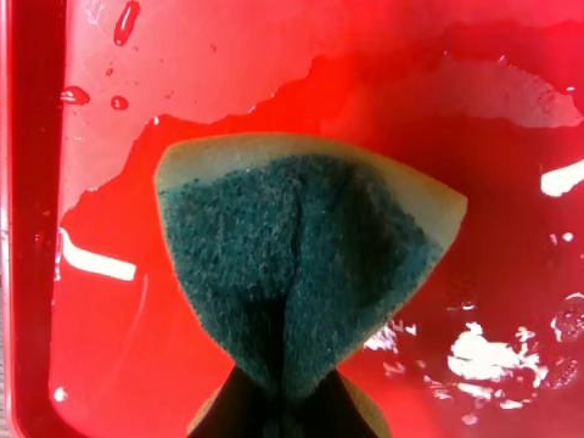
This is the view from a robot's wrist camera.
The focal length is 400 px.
Q1. Please report the distance between the lens and the sponge near (x=304, y=260). In centimetres, please.
A1. 7.7 centimetres

Q2. Camera-to-point (x=469, y=321) range, in centimetres?
A2. 19.4 centimetres

Q3. How far is point (x=331, y=239) from me, looking through this camera, in centimetres?
A3. 7.9 centimetres

Q4. How far does point (x=313, y=368) lie from the point of view of this shot, in centimetres?
A4. 7.2 centimetres

Q5. Do you think point (x=532, y=380) or point (x=521, y=231) is closer to the camera?
A5. point (x=521, y=231)

